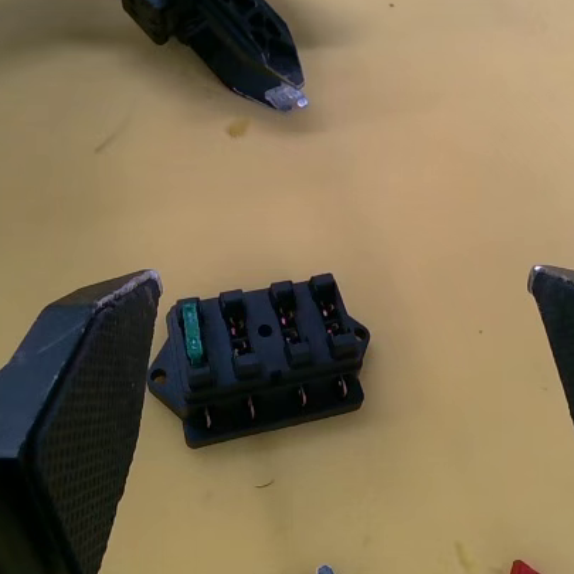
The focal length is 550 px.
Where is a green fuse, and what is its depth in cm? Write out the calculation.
Position in the image: (193, 343)
Endpoints: (187, 303), (197, 366)
Apparent span = √((197 - 187)² + (366 - 303)²) = 64 px
Real span ≈ 2.1 cm
Depth = focal length × real span / apparent span = 550 × 2.1 / 64 = 18.0 cm
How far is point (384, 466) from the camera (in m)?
0.19
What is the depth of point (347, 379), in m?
0.20
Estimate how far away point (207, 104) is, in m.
0.28
